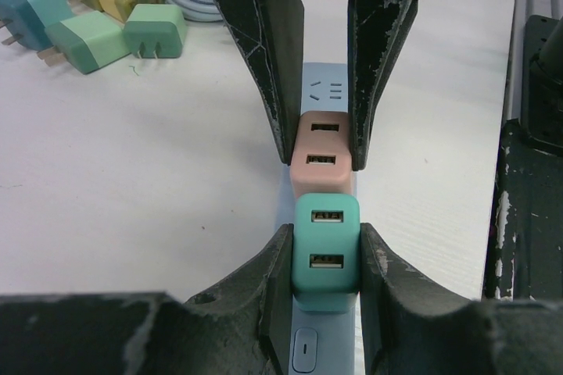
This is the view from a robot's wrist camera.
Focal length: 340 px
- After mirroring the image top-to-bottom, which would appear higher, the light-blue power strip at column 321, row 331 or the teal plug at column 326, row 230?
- The light-blue power strip.
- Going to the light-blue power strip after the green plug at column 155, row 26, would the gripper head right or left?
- Right.
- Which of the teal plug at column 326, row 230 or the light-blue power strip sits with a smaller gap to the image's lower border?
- The light-blue power strip.
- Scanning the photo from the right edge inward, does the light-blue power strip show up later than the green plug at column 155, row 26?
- No.
